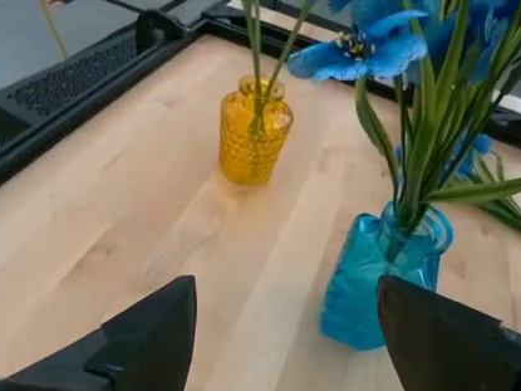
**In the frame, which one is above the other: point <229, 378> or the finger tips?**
the finger tips

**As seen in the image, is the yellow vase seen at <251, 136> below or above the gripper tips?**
above

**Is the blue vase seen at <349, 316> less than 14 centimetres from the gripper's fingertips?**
no

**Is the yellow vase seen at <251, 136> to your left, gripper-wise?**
yes

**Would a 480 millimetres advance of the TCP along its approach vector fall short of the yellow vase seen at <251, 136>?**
no

